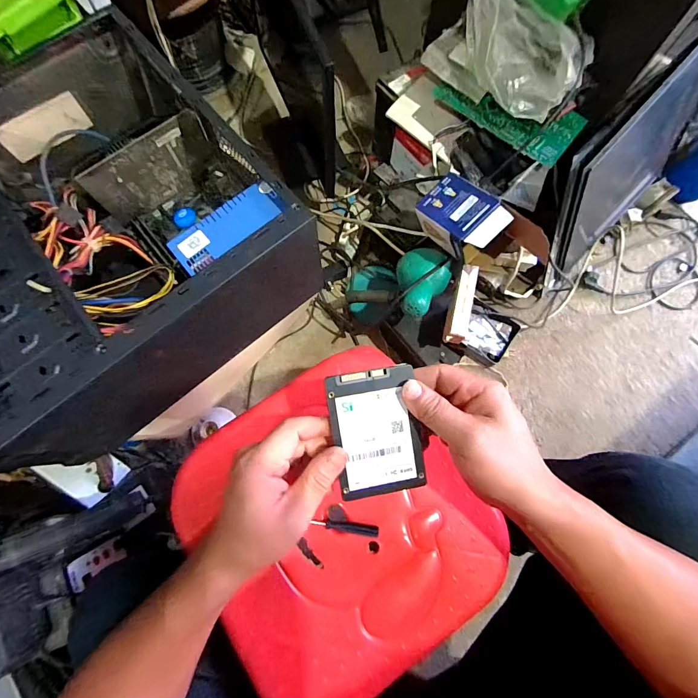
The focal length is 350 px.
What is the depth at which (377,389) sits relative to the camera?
26.8 centimetres

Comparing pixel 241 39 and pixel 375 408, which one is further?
pixel 241 39

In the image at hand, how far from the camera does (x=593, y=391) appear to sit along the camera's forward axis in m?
0.781

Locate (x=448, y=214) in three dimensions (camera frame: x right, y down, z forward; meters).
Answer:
(0.163, -0.220, 0.582)

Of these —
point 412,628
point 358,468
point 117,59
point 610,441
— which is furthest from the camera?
point 610,441

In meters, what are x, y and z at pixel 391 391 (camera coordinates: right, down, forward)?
(0.032, 0.033, 0.269)

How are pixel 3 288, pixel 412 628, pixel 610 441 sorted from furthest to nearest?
pixel 610 441, pixel 3 288, pixel 412 628

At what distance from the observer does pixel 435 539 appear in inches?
12.81

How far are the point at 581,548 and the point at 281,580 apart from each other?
0.238 metres

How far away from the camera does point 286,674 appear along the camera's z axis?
0.285 meters

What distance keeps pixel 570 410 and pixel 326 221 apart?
0.736 meters

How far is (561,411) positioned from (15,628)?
92.7 centimetres

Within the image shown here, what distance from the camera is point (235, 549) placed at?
0.734 feet

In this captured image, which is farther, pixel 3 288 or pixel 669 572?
pixel 3 288

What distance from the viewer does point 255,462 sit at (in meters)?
0.241

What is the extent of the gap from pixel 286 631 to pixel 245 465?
0.564ft

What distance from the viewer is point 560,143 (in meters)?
0.614

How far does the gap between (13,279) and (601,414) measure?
1003 millimetres

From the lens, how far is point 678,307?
0.811m

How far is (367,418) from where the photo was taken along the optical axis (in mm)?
268

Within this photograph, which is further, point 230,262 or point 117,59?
point 117,59

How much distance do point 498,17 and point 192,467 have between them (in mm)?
742

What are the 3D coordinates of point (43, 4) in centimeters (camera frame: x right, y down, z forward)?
(-45.1, -50.8, 51.4)
